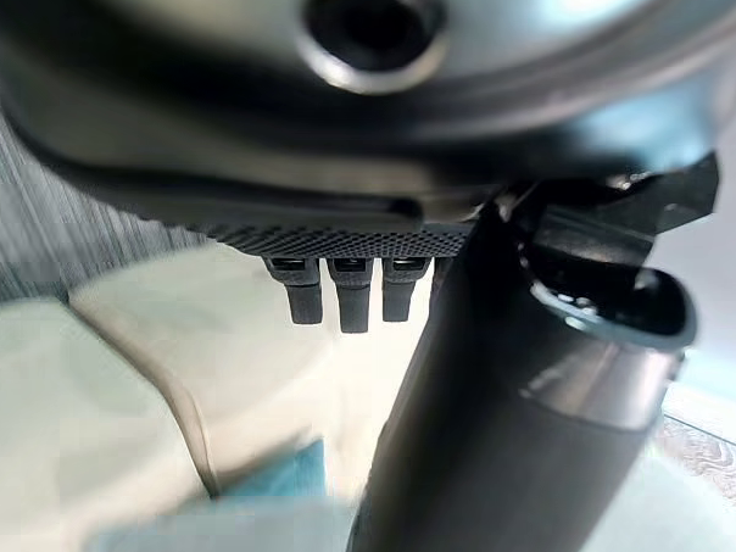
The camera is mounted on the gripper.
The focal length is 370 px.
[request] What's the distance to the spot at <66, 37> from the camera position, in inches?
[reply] About 1.8 inches.
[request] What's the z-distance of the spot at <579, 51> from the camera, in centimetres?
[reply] About 4.4 centimetres.
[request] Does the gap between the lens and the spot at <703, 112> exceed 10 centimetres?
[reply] No.
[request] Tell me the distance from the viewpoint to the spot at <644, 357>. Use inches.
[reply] About 2.3 inches.
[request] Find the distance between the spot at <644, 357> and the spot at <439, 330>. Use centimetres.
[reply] About 3.6 centimetres.
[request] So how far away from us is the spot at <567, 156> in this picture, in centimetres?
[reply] About 5.5 centimetres.
